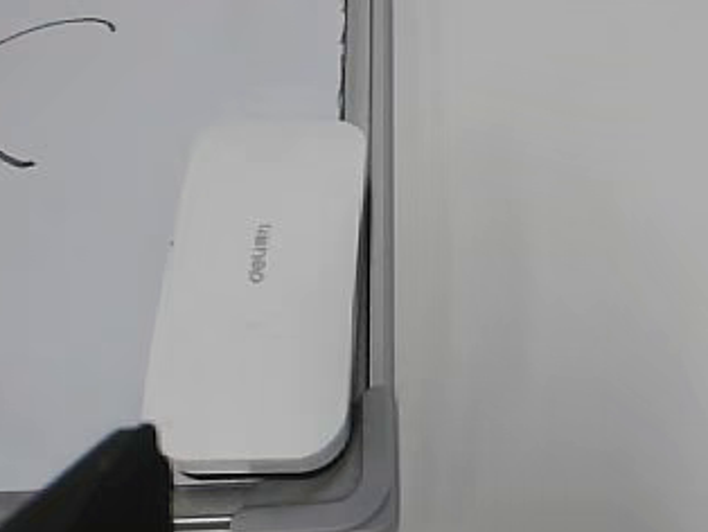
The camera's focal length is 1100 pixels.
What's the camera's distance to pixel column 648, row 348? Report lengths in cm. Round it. 37 cm.
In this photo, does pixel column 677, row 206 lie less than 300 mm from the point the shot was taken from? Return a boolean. False
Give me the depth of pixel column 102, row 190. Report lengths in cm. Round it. 42 cm.
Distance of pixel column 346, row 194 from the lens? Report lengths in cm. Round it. 37 cm.
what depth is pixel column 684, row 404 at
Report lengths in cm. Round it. 35 cm.
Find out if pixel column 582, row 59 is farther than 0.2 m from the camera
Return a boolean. True
